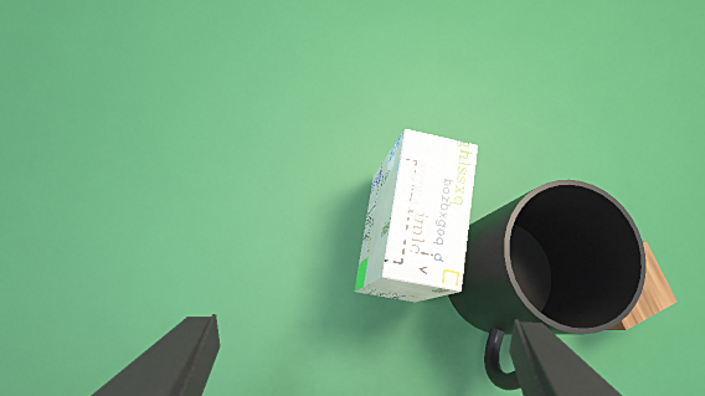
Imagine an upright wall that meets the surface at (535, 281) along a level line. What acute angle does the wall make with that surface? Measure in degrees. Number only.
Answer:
90
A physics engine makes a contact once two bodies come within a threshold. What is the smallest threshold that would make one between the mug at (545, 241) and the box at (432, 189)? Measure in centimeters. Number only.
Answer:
2
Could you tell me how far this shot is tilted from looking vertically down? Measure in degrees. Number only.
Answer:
16
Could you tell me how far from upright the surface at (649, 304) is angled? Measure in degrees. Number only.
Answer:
90
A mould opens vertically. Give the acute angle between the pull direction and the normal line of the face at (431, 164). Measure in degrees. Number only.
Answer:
0
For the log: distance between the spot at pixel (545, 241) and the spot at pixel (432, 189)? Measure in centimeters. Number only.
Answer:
14
